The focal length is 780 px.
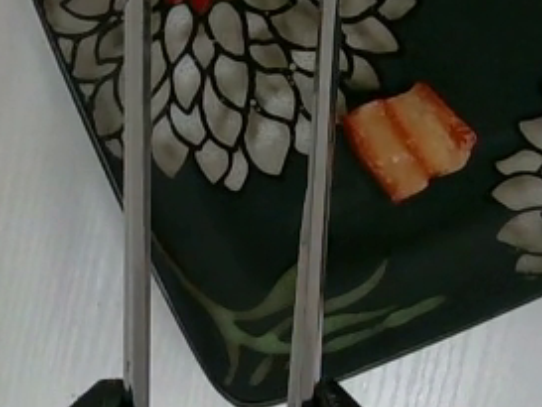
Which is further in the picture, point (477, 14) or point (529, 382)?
point (529, 382)

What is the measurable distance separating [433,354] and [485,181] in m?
0.07

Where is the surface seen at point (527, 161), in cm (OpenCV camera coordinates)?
(8.7, -1.3, 27.5)

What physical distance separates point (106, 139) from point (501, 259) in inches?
5.40

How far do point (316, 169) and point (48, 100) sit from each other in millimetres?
92

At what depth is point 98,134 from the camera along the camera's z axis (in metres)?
0.24

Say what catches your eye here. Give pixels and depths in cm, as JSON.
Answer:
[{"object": "floral plate", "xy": [519, 0], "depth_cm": 27.0}]

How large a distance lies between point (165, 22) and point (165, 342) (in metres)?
0.11

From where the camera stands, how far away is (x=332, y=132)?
0.26 meters

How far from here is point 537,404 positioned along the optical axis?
293mm

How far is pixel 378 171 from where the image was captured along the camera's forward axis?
0.26 meters

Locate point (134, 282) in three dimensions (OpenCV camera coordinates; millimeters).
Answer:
(-45, 26, 252)

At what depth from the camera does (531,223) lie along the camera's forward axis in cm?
27.3

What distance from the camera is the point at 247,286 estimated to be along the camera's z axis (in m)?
0.26

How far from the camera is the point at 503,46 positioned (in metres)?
0.27

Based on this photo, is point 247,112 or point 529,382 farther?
point 529,382

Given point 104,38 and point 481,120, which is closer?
point 104,38

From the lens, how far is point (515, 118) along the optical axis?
27.4cm
